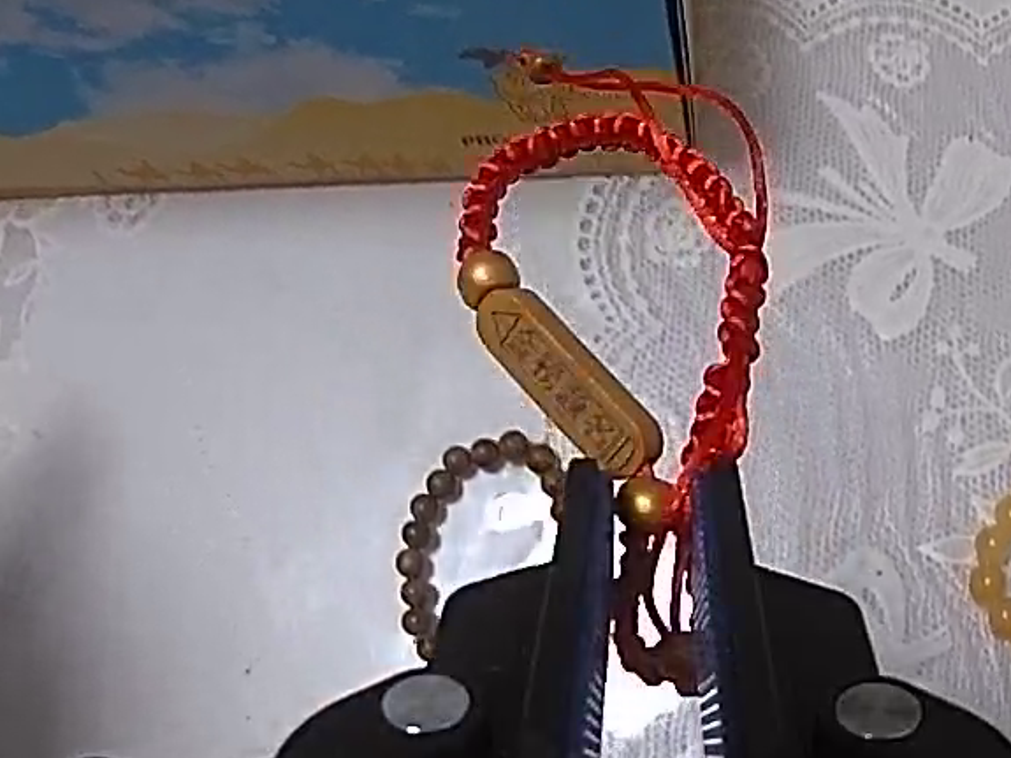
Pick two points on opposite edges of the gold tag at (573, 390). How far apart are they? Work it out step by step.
Physical size ≈ 3.0 cm
Edges: (483, 296), (649, 469)
Apparent size = √((649 − 483)² + (469 − 296)²) = 240 px
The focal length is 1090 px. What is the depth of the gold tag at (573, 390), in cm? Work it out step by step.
Distance from the camera = focal length × physical size ÷ apparent size = 1090 × 3.0 ÷ 240 = 13.6 cm
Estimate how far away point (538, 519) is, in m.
0.279
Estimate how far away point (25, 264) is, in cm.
33.0
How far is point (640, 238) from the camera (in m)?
0.313
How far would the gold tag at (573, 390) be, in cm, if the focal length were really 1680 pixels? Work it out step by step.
Distance from the camera = focal length × physical size ÷ apparent size = 1680 × 3.0 ÷ 240 = 21.0 cm
